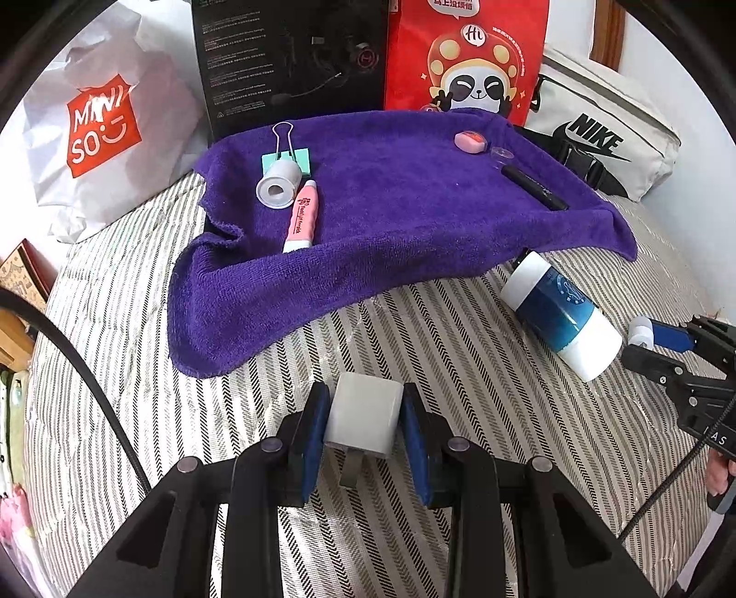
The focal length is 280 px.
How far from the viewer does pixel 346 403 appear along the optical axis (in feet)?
0.33

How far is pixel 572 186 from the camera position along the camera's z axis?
0.667 feet

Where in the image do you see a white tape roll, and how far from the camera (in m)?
(278, 186), 0.181 m

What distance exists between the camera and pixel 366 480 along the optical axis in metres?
0.10

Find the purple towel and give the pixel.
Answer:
[405,221]

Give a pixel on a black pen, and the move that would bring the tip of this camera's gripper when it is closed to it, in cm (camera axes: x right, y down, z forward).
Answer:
(534, 189), offset (16.5, -16.0, 8.4)

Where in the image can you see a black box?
[290,60]

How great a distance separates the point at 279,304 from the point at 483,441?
11.6 cm

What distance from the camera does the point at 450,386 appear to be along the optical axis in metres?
0.13

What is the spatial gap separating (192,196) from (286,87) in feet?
0.52

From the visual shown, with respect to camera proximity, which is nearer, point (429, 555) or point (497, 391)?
point (429, 555)

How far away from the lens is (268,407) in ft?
0.40

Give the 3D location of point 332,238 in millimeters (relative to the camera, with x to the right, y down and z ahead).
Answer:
(-20, -51, 174)

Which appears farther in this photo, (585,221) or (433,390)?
(585,221)

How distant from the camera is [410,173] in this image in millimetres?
224

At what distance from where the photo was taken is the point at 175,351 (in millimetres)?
114

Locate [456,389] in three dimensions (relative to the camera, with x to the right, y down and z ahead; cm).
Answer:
(4.5, 3.4, 12.8)

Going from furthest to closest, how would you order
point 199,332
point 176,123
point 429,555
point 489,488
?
point 176,123
point 199,332
point 429,555
point 489,488

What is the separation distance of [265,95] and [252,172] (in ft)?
0.37

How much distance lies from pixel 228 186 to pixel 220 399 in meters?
0.15

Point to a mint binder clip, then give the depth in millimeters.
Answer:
[288, 154], 206 millimeters

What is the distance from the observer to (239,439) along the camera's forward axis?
113mm

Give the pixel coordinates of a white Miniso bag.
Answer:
(101, 129)
